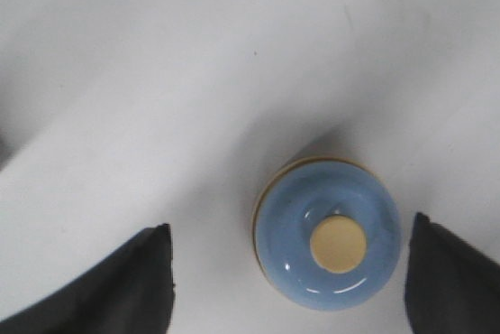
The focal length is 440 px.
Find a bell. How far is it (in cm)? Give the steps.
Position in the image: (326, 236)
Edge pixels: (326, 157), (326, 310)
Size in pixels = 310 - 157 = 153 px
True size ~ 6.0 cm
Distance = focal length * true size / size in pixels = 440 * 6.0 / 153 = 17.3 cm
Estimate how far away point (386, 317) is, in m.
0.198
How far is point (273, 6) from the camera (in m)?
0.198
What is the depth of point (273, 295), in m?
0.196
